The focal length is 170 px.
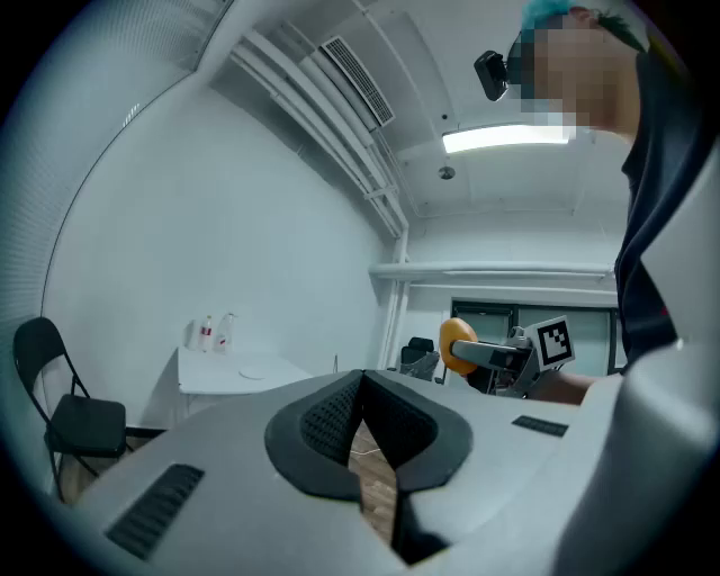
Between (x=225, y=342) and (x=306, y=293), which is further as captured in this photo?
(x=306, y=293)

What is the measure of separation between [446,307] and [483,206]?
178.9cm

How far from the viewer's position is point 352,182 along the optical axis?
2252mm

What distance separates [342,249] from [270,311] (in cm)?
117.8

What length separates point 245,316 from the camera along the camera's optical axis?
1.219m

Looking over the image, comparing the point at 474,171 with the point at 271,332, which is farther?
the point at 474,171

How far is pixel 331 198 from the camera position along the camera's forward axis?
194.6cm

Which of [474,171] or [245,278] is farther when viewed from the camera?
[474,171]

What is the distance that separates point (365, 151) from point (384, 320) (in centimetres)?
244.7

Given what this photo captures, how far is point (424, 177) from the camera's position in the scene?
2240 millimetres

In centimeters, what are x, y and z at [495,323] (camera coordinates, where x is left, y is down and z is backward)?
(-204.4, 55.4, -216.6)

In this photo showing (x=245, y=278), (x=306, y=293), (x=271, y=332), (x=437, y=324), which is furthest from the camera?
(x=437, y=324)

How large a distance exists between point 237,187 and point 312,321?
145.6cm

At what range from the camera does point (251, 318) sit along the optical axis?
1.260 meters

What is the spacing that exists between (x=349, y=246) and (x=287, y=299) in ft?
3.699

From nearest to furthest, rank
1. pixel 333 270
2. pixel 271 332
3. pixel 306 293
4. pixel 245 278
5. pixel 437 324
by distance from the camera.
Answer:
pixel 245 278
pixel 271 332
pixel 306 293
pixel 333 270
pixel 437 324

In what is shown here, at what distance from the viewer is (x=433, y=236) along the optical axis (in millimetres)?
2580

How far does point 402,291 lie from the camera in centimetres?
266.5

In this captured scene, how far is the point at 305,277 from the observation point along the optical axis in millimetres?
1710

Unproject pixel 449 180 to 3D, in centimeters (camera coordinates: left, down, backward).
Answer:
(-133.2, -161.7, -215.3)

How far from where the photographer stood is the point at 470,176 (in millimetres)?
1898

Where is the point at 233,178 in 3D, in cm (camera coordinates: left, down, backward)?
(102.4, -87.4, -102.9)

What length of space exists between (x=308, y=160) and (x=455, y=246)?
230.8cm
